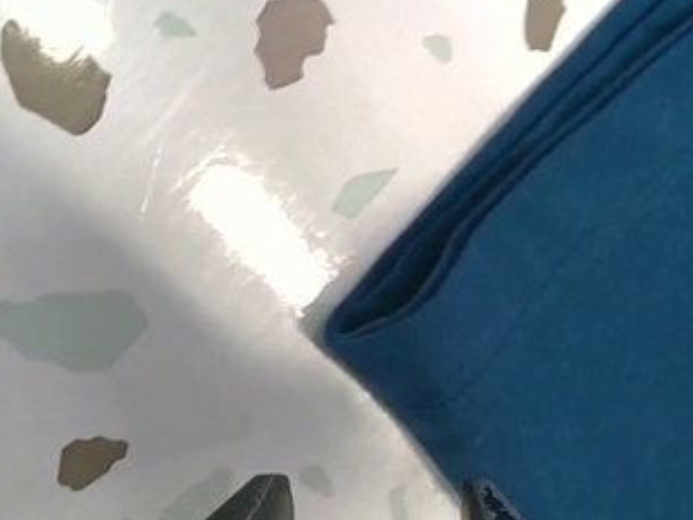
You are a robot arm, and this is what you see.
[request] For the log: distance between the surface at (39, 122) and the surface at (644, 57)?
[reply] About 113 millimetres.
[request] For the log: distance between the surface at (399, 365) and the surface at (554, 75)?
[reply] About 64 millimetres.
[request] For the log: distance between the surface at (689, 368) and the surface at (536, 359)?
[reply] About 40 millimetres.
